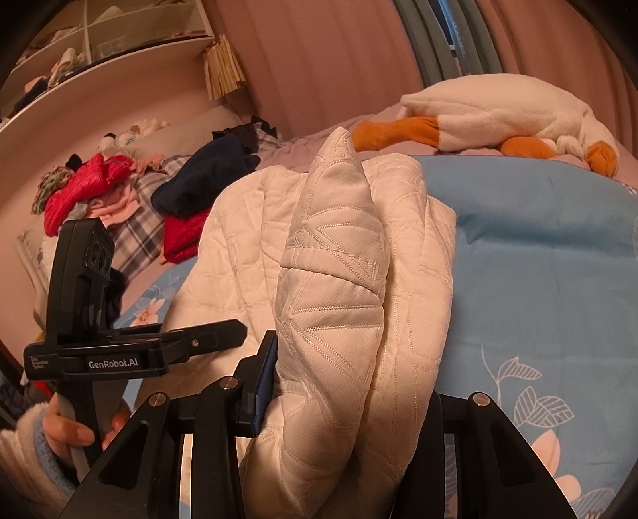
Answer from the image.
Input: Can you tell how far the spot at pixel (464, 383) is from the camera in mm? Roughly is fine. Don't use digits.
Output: one hundred thirty millimetres
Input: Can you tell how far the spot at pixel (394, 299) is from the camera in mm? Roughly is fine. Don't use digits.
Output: eighty millimetres
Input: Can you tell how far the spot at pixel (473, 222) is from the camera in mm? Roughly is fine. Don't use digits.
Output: two hundred twenty-one millimetres
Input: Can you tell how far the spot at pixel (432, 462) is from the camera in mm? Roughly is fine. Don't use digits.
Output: forty-five millimetres
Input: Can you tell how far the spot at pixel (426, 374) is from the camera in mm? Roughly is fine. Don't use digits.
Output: sixty-six millimetres
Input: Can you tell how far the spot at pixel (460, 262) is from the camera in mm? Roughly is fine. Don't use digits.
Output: two hundred fourteen millimetres
